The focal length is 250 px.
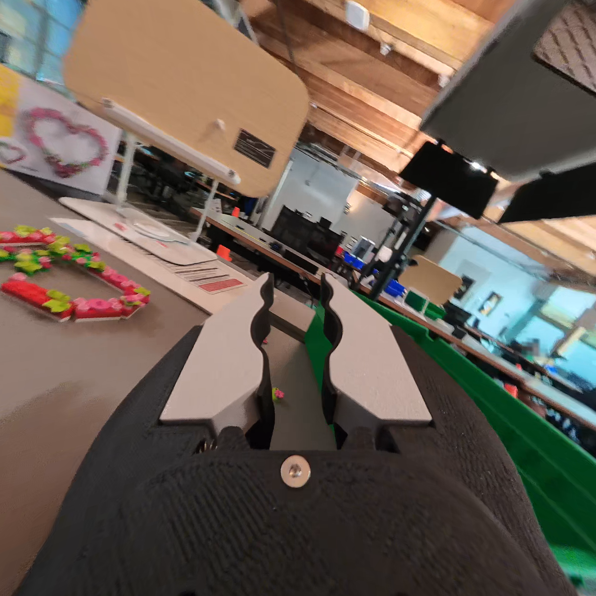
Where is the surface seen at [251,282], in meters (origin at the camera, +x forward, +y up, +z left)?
(0.517, 0.033, 0.097)

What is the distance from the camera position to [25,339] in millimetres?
171

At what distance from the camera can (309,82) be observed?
493.5 cm

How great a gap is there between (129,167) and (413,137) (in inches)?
229.70

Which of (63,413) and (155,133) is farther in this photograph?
(155,133)

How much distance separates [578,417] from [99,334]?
2.451 metres

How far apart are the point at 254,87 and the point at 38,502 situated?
0.563 meters

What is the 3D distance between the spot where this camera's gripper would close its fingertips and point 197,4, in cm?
53.7

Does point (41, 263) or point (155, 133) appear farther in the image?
point (155, 133)

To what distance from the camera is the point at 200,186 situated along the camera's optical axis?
421.9 cm

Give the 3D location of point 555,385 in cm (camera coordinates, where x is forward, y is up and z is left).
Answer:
(406.0, -141.9, -417.6)

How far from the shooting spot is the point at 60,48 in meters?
4.802

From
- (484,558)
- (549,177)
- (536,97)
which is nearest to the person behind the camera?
(484,558)

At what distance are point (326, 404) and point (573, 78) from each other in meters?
0.282

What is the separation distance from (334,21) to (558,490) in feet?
16.769

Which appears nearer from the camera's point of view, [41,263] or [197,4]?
[41,263]

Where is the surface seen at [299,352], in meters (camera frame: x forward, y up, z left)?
(0.350, -0.077, -0.002)

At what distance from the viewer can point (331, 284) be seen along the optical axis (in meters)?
0.121

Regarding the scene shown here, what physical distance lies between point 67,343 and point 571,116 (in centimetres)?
54.2

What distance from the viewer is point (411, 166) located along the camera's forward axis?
1.493 ft

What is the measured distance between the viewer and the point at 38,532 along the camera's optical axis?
102 millimetres

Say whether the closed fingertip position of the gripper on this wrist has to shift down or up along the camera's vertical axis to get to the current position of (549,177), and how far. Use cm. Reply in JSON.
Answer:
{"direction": "up", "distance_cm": 16.4}

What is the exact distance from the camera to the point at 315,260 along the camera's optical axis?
8.748ft

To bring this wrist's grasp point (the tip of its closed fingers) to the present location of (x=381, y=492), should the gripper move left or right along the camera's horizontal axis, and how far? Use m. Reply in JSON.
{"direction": "right", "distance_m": 0.016}

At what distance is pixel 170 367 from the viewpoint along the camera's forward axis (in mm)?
78

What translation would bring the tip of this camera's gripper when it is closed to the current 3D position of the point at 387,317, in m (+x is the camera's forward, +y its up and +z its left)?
(0.253, -0.046, -0.146)

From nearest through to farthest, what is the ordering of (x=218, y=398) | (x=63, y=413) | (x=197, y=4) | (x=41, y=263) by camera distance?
1. (x=218, y=398)
2. (x=63, y=413)
3. (x=41, y=263)
4. (x=197, y=4)
